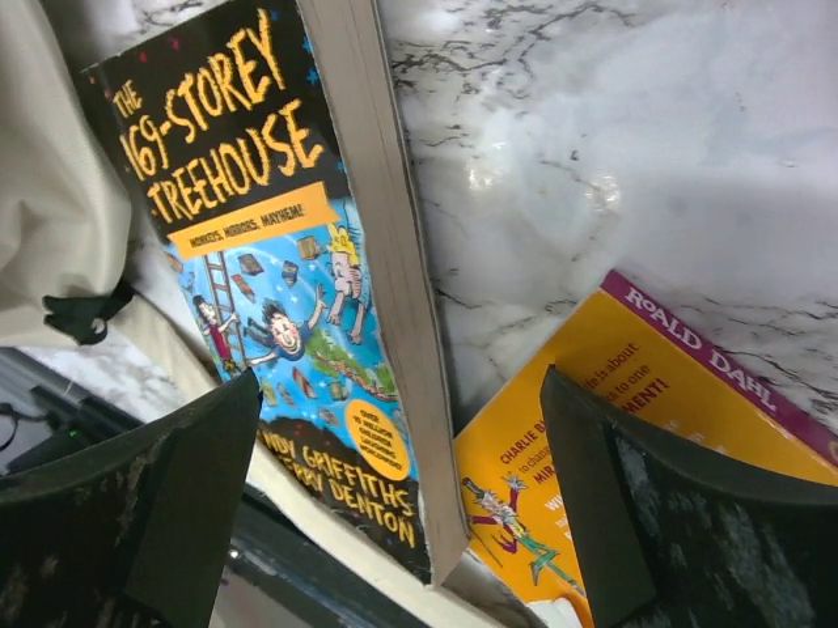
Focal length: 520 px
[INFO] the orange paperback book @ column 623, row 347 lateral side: Right
